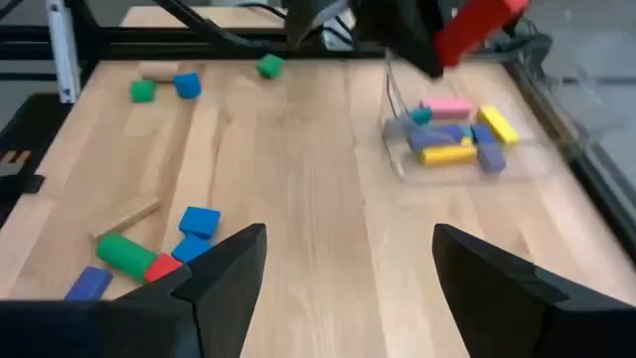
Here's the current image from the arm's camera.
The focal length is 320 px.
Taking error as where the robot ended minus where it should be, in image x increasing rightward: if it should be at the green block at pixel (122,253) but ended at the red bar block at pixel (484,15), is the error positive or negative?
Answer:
positive
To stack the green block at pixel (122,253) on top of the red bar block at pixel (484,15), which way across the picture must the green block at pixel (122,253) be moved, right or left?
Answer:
right
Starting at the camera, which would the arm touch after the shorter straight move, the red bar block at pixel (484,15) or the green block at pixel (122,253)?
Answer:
the red bar block
